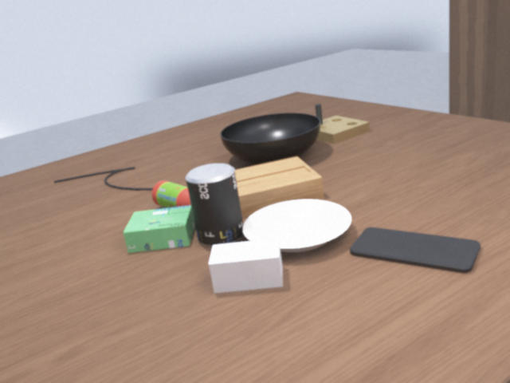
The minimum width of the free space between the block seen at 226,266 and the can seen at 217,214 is 0.071m.
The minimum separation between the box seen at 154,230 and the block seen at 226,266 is 0.103m.
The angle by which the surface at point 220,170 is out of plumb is 90 degrees.
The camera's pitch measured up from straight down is 68 degrees.
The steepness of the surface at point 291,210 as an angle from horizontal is 35 degrees.
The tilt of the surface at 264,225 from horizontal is 32 degrees.
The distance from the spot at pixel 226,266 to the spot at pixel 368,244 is 0.202m.
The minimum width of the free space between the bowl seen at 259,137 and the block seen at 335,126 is 0.041m.
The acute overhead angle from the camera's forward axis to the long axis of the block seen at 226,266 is 85 degrees.
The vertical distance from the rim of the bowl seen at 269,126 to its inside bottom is 0.067m.
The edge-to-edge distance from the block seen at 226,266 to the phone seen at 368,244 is 0.094m.
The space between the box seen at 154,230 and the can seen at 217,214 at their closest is 0.011m.
